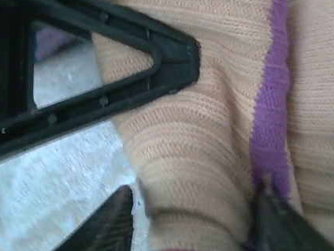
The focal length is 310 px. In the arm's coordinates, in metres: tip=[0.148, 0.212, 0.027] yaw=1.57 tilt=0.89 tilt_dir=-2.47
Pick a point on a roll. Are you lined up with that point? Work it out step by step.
Roll: at (194, 137)
Going straight down, the gripper lands at: (195, 202)
Gap right in the image ~ 0.008 m
Gap up in the image ~ 0.019 m
Image right, in the arm's axes = (cos(yaw), sin(yaw)) = (cos(1.57), sin(1.57)) = (0.001, 1.000)
Image up, in the arm's axes = (-sin(yaw), cos(yaw)) = (-1.000, 0.001)
Move = gap right * image right + gap up * image up = 0.008 * (0.001, 1.000) + 0.019 * (-1.000, 0.001) = (-0.019, 0.008) m
New position = tip + move = (0.148, 0.212) + (-0.019, 0.008) = (0.129, 0.220) m
Distance to move = sqrt((-0.019)**2 + 0.008**2) = 0.021 m
Lined up (within 0.02 m)? 0.021 >= 0.02, so no
